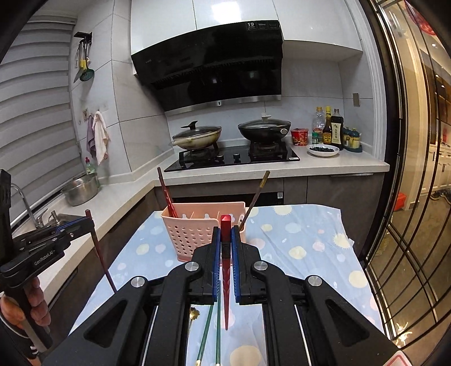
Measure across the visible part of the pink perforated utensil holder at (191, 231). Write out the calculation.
Physical span: about 19.3 cm
Edges: (169, 236), (245, 207)
Span in the image = sqrt((245 - 169)^2 + (236 - 207)^2) = 81 px
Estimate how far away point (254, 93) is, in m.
1.071
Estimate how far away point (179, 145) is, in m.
1.035
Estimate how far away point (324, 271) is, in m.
0.326
